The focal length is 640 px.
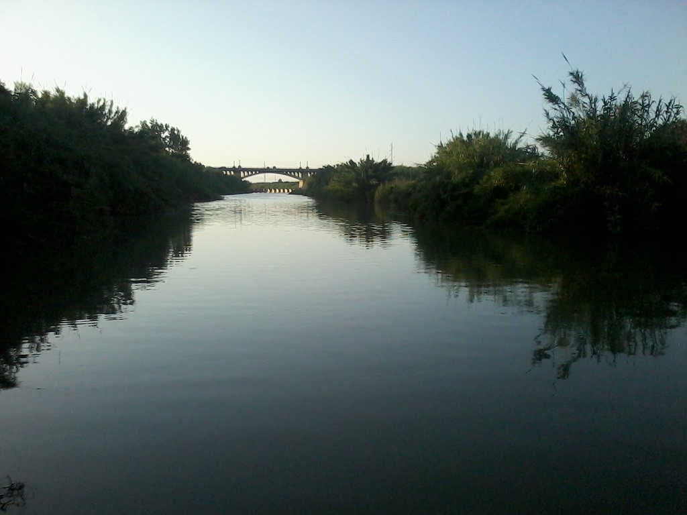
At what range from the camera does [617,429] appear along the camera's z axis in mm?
5512

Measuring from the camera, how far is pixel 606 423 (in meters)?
5.65

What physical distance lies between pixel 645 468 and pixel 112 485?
3.91 m

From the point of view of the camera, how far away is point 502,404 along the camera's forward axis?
616 cm

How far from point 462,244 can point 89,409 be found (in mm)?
19574

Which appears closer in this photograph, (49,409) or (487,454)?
(487,454)

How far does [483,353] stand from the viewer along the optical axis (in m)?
8.05

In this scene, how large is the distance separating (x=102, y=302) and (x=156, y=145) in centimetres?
4924

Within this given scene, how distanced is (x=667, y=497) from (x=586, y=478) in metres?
0.52

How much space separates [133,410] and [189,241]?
20.0m

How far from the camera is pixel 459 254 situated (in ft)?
67.2

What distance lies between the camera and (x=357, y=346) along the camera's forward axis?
8.47m

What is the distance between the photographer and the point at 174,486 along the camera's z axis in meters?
4.51

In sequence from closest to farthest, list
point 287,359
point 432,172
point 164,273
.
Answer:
point 287,359, point 164,273, point 432,172

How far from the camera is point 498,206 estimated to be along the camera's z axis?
32719 mm

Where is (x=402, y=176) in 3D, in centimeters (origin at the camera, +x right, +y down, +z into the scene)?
(696, -958, 7550)

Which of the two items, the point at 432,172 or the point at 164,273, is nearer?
the point at 164,273

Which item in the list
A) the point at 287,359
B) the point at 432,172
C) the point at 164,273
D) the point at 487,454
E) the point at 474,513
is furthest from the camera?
the point at 432,172

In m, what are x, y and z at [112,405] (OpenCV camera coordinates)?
(-2.25, 1.44, 6.21)

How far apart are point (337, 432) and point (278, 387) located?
1.40 meters

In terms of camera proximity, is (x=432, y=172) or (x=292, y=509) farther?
(x=432, y=172)

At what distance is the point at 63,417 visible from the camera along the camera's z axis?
587 cm

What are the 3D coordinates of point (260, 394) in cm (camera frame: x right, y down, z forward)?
(-84, 140, 649)
